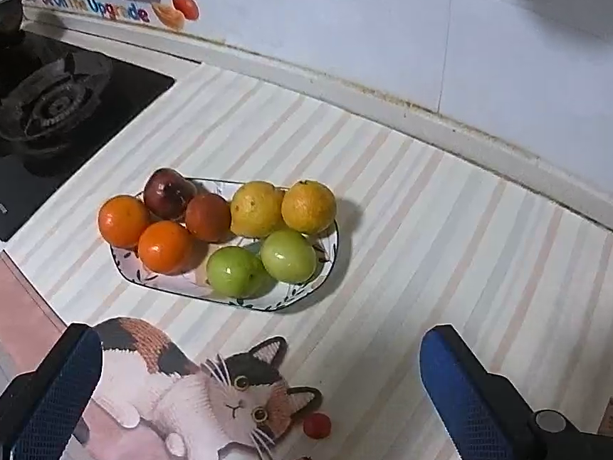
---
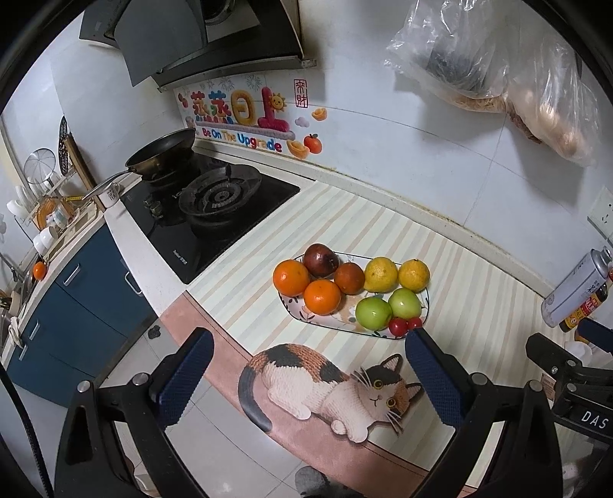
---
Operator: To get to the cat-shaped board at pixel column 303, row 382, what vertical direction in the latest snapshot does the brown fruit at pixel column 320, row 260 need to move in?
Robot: down
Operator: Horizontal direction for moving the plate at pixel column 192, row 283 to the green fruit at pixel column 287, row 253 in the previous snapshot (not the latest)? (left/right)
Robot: right
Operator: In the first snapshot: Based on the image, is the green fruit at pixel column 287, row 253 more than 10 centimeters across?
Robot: no
